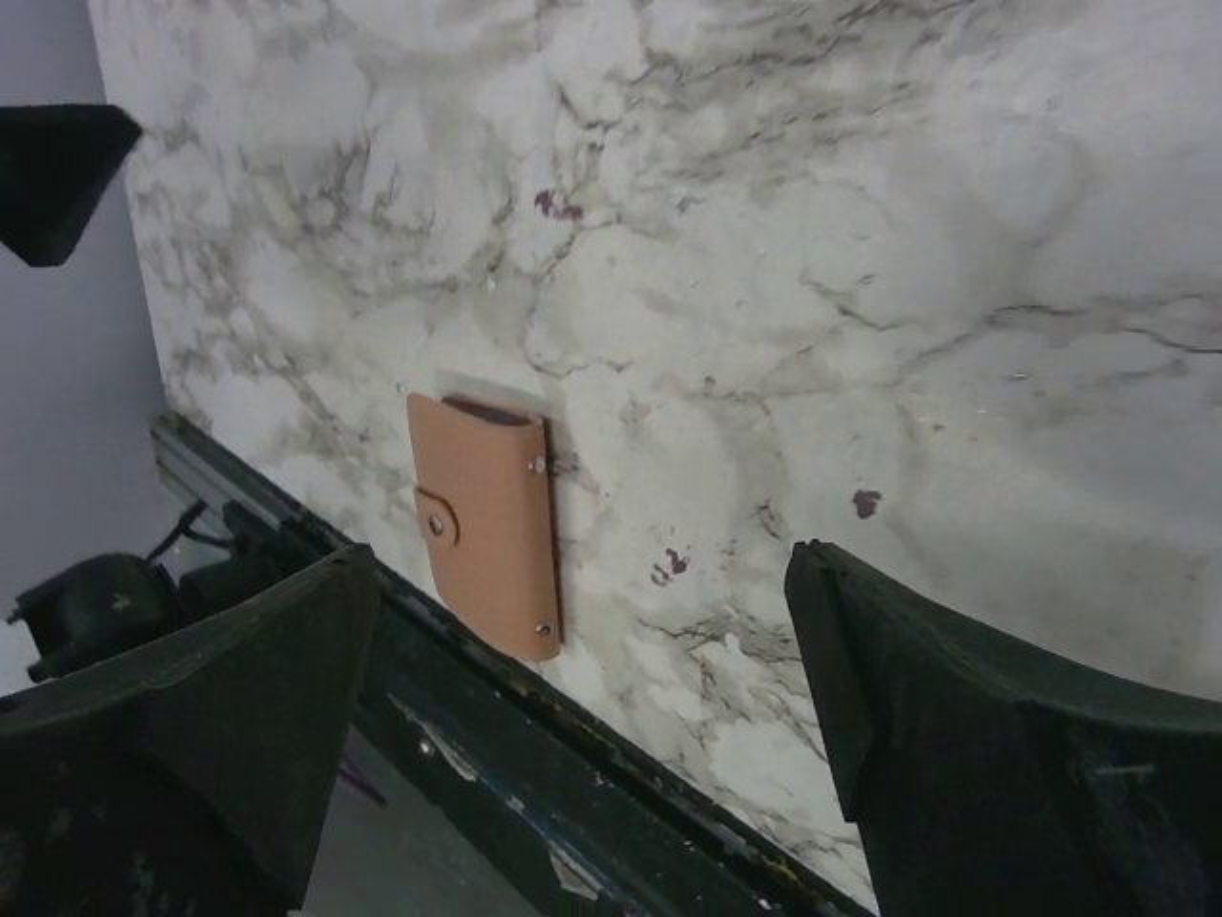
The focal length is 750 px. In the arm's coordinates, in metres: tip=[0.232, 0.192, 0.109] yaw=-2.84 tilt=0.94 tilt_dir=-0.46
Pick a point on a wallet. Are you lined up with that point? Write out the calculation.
Wallet: pixel (482, 457)
Spot straight below the gripper: (831, 463)
Gap right in the image ~ -0.138 m
Gap up in the image ~ -0.018 m
Image right, in the arm's axes = (cos(yaw), sin(yaw)) = (cos(-2.84), sin(-2.84)) = (-0.955, -0.297)
Image up, in the arm's axes = (-sin(yaw), cos(yaw)) = (0.297, -0.955)
Move = gap right * image right + gap up * image up = -0.138 * (-0.955, -0.297) + (-0.018) * (0.297, -0.955) = (0.126, 0.058) m
Goal = tip + move = (0.232, 0.192) + (0.126, 0.058) = (0.358, 0.250) m
Distance to move = sqrt(0.126**2 + 0.058**2) = 0.139 m
Lined up (within 0.02 m)? 0.139 >= 0.02, so no
